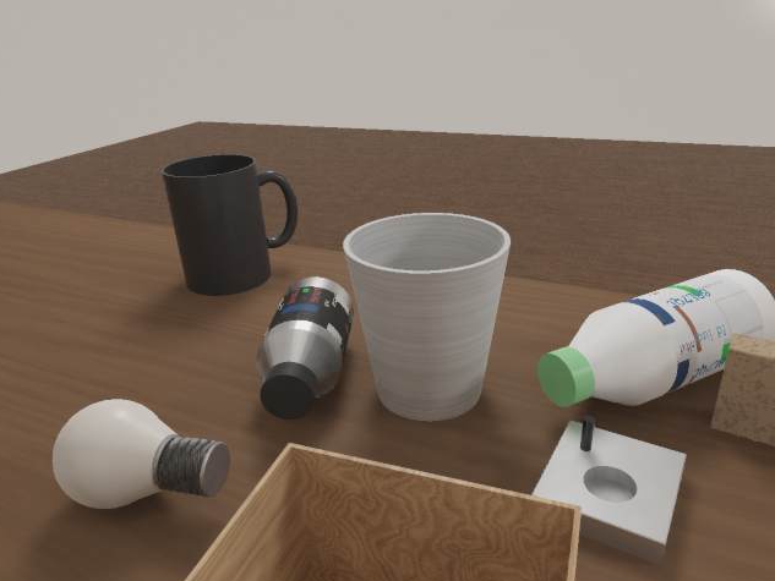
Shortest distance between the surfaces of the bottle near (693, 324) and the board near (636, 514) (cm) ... 0.7 cm
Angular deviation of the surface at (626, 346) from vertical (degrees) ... 43°
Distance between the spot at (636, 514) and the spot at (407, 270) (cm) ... 14.8 cm
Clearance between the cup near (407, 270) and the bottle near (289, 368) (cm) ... 1.6 cm
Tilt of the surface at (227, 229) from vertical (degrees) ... 0°
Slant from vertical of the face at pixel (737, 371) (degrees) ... 0°
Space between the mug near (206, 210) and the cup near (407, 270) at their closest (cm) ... 16.7 cm
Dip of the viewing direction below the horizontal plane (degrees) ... 26°
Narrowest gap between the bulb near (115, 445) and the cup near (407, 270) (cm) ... 9.4 cm
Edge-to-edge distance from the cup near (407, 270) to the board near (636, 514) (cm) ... 5.4 cm
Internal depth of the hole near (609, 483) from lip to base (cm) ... 0.8 cm
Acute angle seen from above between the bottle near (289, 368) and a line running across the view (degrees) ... 87°
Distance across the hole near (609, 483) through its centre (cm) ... 2.3 cm
